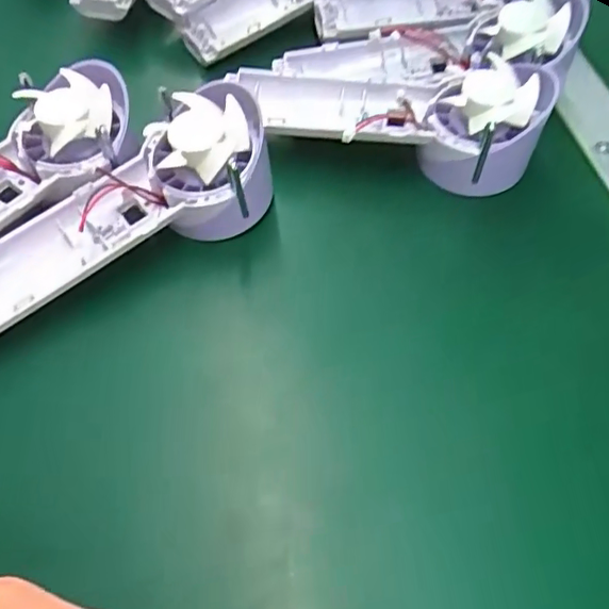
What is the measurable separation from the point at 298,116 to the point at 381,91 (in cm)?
4.9

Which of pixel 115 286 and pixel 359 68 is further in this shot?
pixel 359 68

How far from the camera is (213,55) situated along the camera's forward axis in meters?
0.380

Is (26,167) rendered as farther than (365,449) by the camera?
No

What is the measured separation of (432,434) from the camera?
0.472m

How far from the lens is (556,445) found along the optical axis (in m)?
0.472

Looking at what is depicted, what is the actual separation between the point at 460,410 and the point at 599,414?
0.352 feet

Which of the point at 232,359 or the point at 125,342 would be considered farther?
the point at 232,359

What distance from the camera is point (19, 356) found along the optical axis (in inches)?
12.90

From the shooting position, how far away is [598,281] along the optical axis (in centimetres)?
41.2

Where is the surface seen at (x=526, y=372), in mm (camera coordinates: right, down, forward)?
(167, 51, 450)

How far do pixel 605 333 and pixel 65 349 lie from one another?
365mm

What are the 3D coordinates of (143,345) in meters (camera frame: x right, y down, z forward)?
(-0.096, 0.024, 0.356)

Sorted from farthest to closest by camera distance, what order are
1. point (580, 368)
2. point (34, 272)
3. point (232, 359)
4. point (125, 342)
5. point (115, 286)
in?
point (580, 368) → point (232, 359) → point (125, 342) → point (115, 286) → point (34, 272)

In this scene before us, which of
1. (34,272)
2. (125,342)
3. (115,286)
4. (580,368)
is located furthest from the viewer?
(580,368)

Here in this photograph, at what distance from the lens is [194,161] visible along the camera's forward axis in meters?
0.285

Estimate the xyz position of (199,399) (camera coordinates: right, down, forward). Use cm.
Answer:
(-7.0, 6.3, 39.7)

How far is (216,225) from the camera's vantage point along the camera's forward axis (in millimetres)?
294

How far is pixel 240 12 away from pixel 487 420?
1.148ft

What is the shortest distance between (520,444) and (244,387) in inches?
9.01

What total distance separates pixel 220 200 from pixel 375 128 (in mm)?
95

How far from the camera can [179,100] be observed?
29.3 cm

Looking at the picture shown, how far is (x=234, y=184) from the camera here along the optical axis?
0.278 metres
